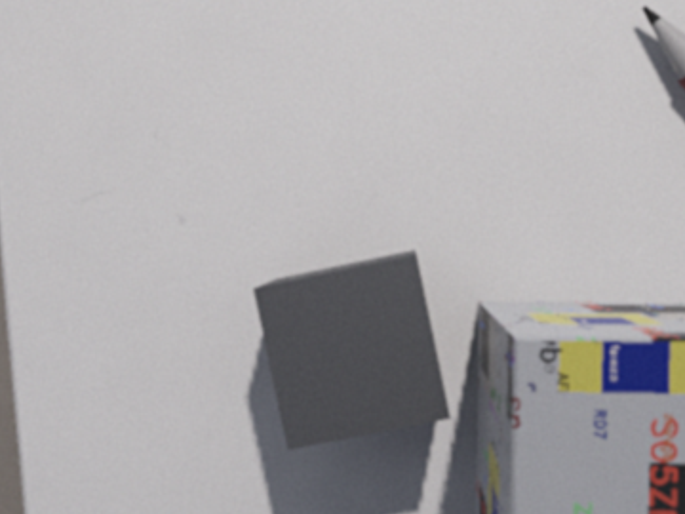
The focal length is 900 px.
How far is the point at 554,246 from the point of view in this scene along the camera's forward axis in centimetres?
27.0

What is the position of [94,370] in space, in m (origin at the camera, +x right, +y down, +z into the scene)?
(-0.078, 0.036, 0.281)

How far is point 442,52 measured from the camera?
27.0 centimetres

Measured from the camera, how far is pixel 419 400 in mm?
231

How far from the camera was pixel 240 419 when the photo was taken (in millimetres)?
278

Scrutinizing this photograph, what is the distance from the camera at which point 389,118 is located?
0.272m

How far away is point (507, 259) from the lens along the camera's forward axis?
271mm

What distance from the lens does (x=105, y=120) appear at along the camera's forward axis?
0.911 feet

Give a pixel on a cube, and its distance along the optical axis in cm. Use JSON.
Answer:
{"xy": [351, 351], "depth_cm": 23.2}

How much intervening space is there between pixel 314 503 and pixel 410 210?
95mm

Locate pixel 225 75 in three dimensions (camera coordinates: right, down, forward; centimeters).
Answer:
(-3.6, -5.5, 27.5)

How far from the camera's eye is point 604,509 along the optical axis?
0.607ft
